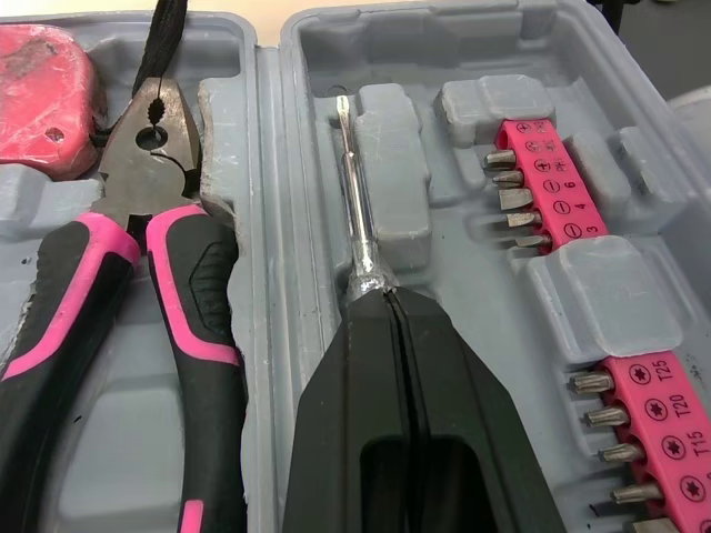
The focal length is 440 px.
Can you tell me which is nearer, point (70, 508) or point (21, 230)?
point (70, 508)

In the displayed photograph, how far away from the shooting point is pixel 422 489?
0.062m

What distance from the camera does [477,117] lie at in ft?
0.451

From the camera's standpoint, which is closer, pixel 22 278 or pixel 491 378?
pixel 491 378

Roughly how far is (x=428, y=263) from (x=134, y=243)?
7.8 cm

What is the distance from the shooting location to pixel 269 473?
0.087m

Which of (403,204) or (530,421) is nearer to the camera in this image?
(530,421)

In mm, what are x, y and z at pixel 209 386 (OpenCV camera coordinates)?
(-31, 26, 93)

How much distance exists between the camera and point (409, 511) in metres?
0.064

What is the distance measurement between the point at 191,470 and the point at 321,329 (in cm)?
3.9

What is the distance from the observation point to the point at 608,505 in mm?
93

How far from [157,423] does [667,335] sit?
119 mm

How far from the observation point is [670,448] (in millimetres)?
90

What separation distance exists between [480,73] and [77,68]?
0.466 ft

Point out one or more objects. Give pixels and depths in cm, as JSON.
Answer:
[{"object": "thin steel screwdriver shaft", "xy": [352, 195], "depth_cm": 12.2}]

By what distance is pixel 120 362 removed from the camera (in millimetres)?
105

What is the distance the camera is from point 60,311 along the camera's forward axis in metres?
0.098

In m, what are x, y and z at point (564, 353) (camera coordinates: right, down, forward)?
(0.050, 0.021, 0.102)
